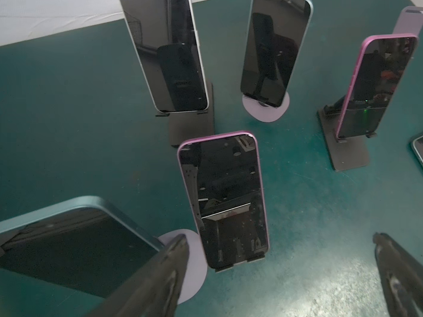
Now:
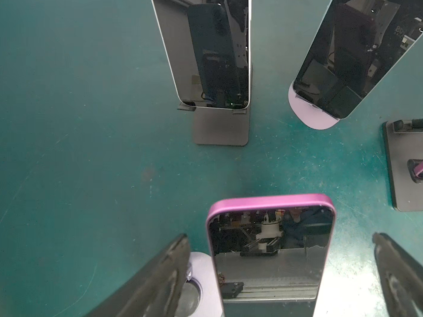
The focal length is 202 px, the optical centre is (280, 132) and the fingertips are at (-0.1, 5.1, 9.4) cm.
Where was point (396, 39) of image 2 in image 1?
[291, 44]
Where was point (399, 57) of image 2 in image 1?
[296, 55]
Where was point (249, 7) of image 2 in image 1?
[198, 42]
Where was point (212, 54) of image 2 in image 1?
[181, 82]
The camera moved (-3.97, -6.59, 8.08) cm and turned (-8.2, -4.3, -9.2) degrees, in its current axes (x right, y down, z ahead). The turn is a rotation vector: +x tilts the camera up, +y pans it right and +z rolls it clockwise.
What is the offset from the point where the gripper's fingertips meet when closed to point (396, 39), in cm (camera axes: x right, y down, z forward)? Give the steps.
In image 1: (291, 44)
Lens distortion: small
Without the rotation = (291, 44) rotated by (8.2, 4.3, 9.2) degrees = (325, 11)
Shift in x = 325 − 396 = -71 px
Pixels from centre = 325 − 280 = 45 px
Depth = (focal length × move right − pixels from centre × move ahead) ÷ shift = (202 × (-3.97) − 45 × 8.08) ÷ (-71) = (-801.94 − 363.6) ÷ (-71) = -1165.54 ÷ (-71) = 16.4 cm
Right of the camera ≈ 9.4 cm
Down from the camera ≈ -7.1 cm
Offset = (right, down, depth) − fingertips = (9.4, -7.1, 16.4) − (-0.1, 5.1, 9.4) = (9.5, -12.2, 7.0) cm
If I closed now, would that point be between the fingertips? no
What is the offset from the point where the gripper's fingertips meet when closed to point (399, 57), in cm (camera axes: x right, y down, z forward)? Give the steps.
In image 1: (296, 55)
Lens distortion: small
Without the rotation = (296, 55) rotated by (8.2, 4.3, 9.2) degrees = (329, 24)
Shift in x = 329 − 399 = -70 px
Pixels from centre = 329 − 280 = 49 px
Depth = (focal length × move right − pixels from centre × move ahead) ÷ shift = (202 × (-3.97) − 49 × 8.08) ÷ (-70) = (-801.94 − 395.92) ÷ (-70) = -1197.86 ÷ (-70) = 17.1 cm
Right of the camera ≈ 10.1 cm
Down from the camera ≈ -5.9 cm
Offset = (right, down, depth) − fingertips = (10.1, -5.9, 17.1) − (-0.1, 5.1, 9.4) = (10.2, -11.0, 7.7) cm
If I closed now, would that point be between the fingertips? no
